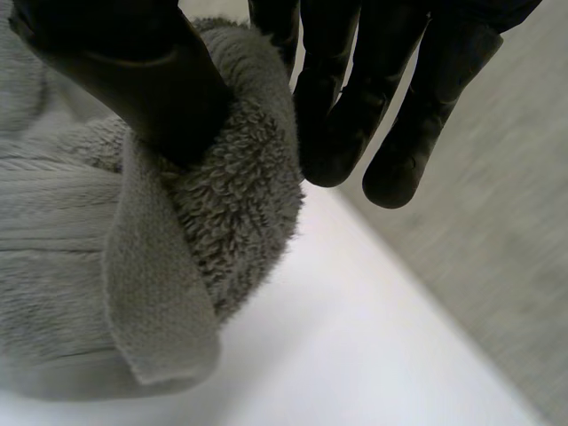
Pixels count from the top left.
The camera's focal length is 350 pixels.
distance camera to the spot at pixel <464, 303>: 22 in
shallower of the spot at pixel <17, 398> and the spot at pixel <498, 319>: the spot at pixel <17, 398>
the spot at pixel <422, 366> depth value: 18 in
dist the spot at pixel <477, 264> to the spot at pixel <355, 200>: 9 in
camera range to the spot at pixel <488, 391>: 20 in
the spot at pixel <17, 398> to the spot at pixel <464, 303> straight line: 23 in
